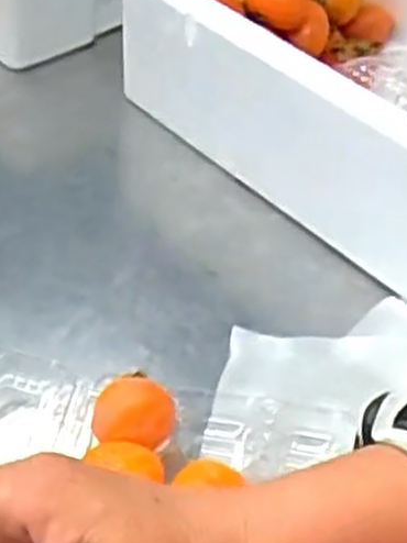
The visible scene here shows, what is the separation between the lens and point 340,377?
63.9cm

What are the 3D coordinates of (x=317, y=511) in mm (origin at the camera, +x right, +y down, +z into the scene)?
(41, 86, 306)

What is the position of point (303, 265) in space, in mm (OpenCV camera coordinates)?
(84, -4, 744)

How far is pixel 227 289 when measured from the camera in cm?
70.9

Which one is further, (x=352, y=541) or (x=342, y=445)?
(x=342, y=445)

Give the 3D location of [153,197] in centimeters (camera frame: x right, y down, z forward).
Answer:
(-4.4, -6.4, 77.5)

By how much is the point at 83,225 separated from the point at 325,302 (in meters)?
0.210

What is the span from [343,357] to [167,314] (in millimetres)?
137

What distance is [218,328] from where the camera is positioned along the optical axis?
67.2cm

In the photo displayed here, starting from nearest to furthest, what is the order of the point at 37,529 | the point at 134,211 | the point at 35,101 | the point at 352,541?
the point at 37,529 < the point at 352,541 < the point at 134,211 < the point at 35,101

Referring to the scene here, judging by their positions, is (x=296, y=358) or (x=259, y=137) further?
(x=259, y=137)

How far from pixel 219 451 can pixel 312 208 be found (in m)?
0.253

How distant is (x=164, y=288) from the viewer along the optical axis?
0.693 metres

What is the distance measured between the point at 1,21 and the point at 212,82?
27.3 cm

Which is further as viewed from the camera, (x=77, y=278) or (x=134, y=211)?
(x=134, y=211)

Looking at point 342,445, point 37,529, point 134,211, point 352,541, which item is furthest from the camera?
point 134,211

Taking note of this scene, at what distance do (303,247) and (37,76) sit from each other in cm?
32.1

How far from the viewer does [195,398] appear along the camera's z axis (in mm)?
593

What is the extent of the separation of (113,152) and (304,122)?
0.189 m

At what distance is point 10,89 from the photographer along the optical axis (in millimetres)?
855

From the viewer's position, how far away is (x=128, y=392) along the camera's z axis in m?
0.557

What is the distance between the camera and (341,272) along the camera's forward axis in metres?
0.736

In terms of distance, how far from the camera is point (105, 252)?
0.711m
